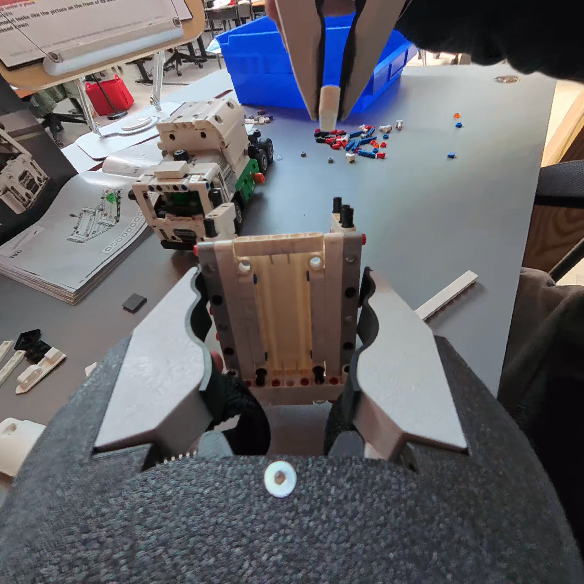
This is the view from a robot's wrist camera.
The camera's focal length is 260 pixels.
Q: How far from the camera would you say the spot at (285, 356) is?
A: Around 0.137 meters
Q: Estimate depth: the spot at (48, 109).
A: Around 2.610 meters
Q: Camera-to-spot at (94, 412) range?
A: Around 0.063 meters
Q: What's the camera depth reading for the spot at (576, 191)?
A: Around 0.321 meters
